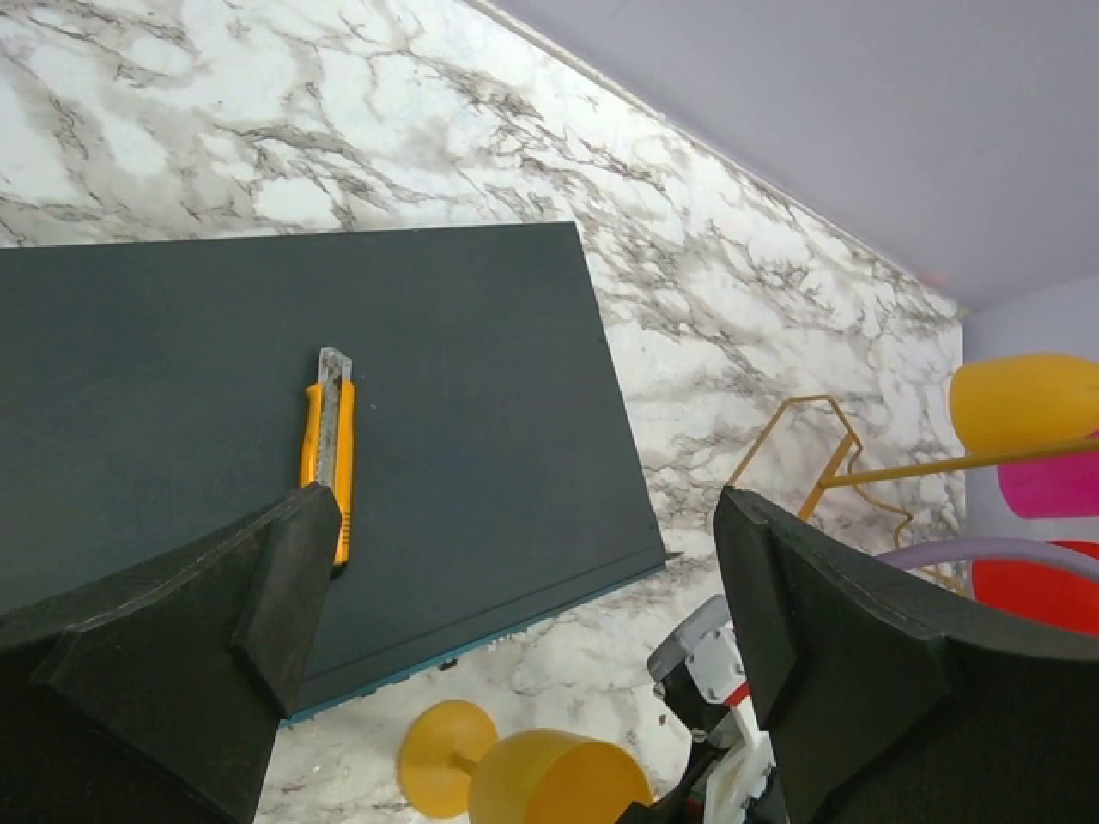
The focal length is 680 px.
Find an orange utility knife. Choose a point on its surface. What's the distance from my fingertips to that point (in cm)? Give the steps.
Where the fingertips would meet: at (524, 505), depth: about 14.9 cm
Orange utility knife: at (330, 424), depth: about 40.7 cm
Forward = object depth - fingertip depth = 40.7 - 14.9 = 25.8 cm
Right of the fingertips: about -12.9 cm
Down from the fingertips: about -1.6 cm
Straight-line distance = sqrt(forward^2 + right^2 + down^2) = sqrt(25.8^2 + (-12.9)^2 + (-1.6)^2) = 28.9 cm
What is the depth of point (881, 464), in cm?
77.2
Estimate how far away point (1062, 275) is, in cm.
84.5
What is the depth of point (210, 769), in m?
0.10
